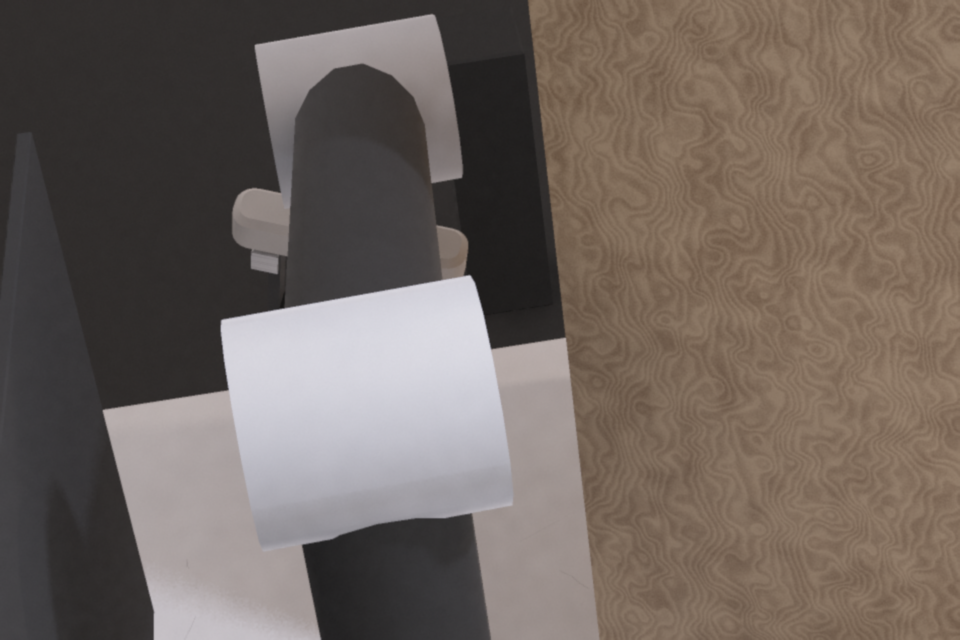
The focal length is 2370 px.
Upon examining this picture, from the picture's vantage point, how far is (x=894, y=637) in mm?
1329

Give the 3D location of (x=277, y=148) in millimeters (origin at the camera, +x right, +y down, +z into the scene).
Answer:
(-122, -103, 1429)

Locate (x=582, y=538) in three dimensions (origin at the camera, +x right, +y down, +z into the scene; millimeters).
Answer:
(71, 151, 1634)

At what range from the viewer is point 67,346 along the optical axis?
1.244 meters

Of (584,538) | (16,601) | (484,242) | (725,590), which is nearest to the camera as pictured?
(16,601)

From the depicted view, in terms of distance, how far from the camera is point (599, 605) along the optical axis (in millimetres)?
1416

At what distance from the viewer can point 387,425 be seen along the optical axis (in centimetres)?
100.5

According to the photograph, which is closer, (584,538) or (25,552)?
(25,552)

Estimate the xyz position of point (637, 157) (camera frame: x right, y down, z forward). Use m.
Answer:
(0.081, -0.083, 1.211)

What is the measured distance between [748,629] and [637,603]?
0.069 meters

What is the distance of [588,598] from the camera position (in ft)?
5.196

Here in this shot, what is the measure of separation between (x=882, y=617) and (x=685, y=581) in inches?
4.63

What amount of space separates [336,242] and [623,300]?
191 millimetres

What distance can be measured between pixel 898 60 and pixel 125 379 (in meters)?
2.459

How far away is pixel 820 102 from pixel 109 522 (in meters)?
0.453

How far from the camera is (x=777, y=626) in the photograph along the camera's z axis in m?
1.363

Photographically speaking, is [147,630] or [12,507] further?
[147,630]

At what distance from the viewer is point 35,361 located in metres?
1.136

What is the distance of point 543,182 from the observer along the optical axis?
3771 millimetres

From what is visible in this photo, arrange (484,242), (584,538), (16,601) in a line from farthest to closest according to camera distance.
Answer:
(484,242)
(584,538)
(16,601)

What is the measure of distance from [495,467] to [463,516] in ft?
0.196

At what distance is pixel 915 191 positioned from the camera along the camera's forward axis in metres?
1.152

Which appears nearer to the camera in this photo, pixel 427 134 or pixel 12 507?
pixel 12 507
